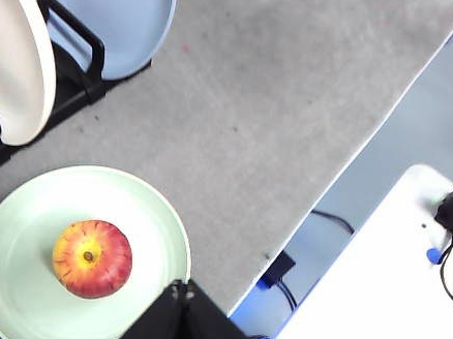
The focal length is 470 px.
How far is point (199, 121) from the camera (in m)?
0.564
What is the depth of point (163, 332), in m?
0.099
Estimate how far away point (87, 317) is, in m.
0.443
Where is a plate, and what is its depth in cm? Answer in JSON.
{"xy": [58, 329], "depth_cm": 43.4}
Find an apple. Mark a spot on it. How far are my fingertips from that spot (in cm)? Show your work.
Where the fingertips would meet: at (182, 295), depth: about 13.3 cm
Apple: at (93, 256), depth: about 40.8 cm
Ahead = object depth - fingertip depth = 40.8 - 13.3 = 27.5 cm
Right of the fingertips: about -7.7 cm
Down from the fingertips: about 2.2 cm
Total distance = sqrt(ahead^2 + right^2 + down^2) = sqrt(27.5^2 + (-7.7)^2 + 2.2^2) = 28.6 cm
